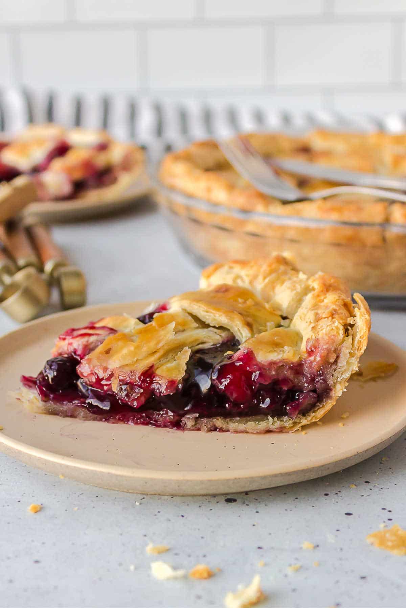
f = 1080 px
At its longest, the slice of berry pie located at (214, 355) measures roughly 12 centimetres.
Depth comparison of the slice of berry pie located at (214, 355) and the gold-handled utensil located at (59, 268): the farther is the gold-handled utensil.
